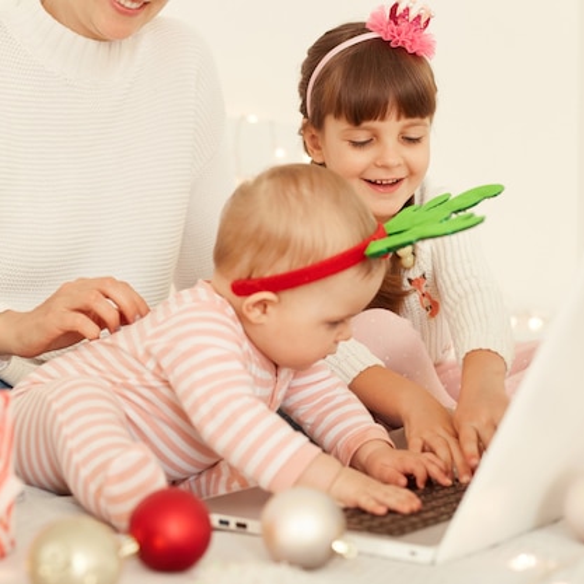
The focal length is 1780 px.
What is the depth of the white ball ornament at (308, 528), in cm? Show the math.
Endpoints: (260, 528), (345, 528)
Physical span ≈ 6.4 cm
Span in pixels = 345 − 260 = 85 px
Depth = focal length × physical span ÷ span in pixels = 1780 × 6.4 ÷ 85 = 134.0 cm
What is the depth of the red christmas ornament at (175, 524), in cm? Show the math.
Endpoints: (170, 487), (170, 572)
Physical span ≈ 6.4 cm
Span in pixels = 572 − 487 = 85 px
Depth = focal length × physical span ÷ span in pixels = 1780 × 6.4 ÷ 85 = 134.0 cm
